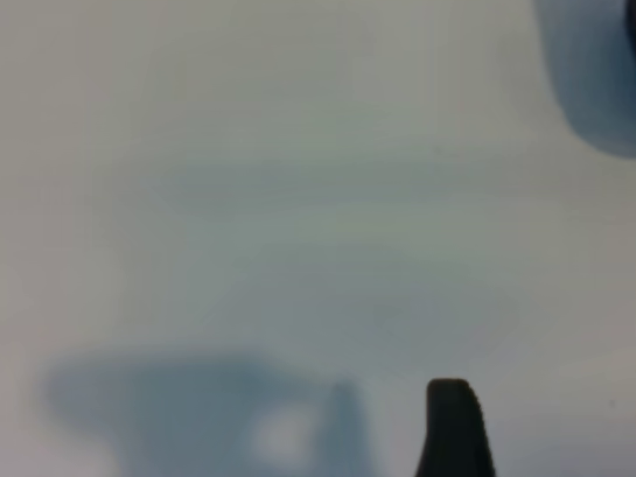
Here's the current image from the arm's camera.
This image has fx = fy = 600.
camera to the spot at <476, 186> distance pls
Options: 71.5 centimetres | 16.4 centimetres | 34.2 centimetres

34.2 centimetres

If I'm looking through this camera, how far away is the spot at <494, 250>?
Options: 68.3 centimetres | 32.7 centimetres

32.7 centimetres

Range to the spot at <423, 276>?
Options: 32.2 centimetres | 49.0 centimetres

32.2 centimetres

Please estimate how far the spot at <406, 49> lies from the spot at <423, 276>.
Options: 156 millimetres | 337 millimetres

156 millimetres

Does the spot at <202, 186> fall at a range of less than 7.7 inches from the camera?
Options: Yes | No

No

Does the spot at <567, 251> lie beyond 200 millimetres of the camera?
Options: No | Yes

Yes

